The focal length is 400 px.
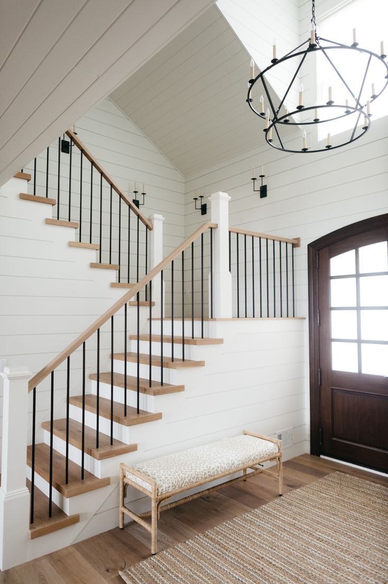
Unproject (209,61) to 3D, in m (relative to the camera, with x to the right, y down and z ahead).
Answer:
(0.17, -2.54, 4.45)

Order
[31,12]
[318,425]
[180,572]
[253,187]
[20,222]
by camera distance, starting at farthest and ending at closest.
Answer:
[253,187] → [318,425] → [20,222] → [180,572] → [31,12]

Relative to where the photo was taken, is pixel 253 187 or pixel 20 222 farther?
pixel 253 187

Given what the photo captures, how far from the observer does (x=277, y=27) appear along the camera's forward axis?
14.6ft

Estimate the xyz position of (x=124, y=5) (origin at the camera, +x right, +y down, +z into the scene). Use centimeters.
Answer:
(-21, -85, 119)

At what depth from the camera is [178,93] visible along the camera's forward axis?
4973 mm

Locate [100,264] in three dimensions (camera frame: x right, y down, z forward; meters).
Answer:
(-0.93, -0.27, 3.97)

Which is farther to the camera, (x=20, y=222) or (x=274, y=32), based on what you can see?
(x=274, y=32)

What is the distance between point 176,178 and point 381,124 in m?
3.13

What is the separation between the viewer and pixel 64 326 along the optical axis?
3744 mm

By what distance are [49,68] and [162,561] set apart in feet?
8.54

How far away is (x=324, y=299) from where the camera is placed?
4164mm

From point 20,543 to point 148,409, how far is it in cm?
113

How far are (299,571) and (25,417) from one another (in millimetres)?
1814

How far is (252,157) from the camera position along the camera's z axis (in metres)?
5.07

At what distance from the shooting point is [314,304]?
4.25 meters

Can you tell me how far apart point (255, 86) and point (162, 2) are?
365 cm

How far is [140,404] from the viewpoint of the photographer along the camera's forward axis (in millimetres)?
3143

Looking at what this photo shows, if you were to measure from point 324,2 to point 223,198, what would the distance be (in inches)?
103

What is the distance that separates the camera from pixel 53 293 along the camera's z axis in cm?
367

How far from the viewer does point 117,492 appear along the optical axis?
9.21ft

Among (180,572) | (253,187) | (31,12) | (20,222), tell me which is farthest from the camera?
(253,187)
